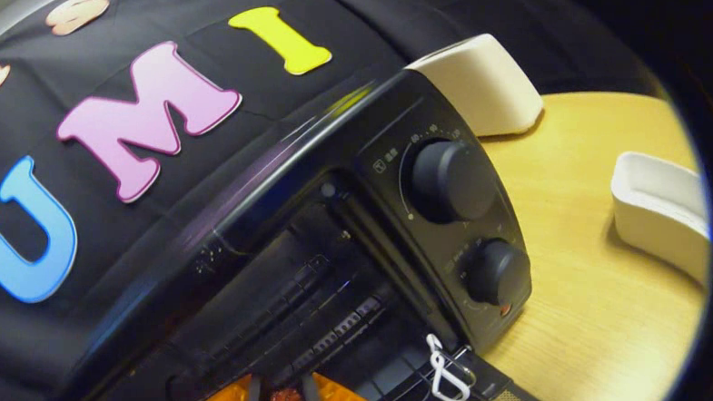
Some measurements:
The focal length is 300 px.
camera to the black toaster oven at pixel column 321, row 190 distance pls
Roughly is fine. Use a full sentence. From the lens, the black toaster oven at pixel column 321, row 190 is about 9 centimetres away.
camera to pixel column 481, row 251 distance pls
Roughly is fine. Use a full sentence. From the lens, pixel column 481, row 251 is about 13 centimetres away.
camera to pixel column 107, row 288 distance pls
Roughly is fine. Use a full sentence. From the lens, pixel column 107, row 288 is about 43 centimetres away.
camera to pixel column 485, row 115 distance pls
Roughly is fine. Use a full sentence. From the lens, pixel column 485, row 115 is about 40 centimetres away.
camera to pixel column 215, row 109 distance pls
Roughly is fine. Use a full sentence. From the lens, pixel column 215, row 109 is about 59 centimetres away.
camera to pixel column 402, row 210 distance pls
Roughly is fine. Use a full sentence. From the lens, pixel column 402, row 210 is about 11 centimetres away.
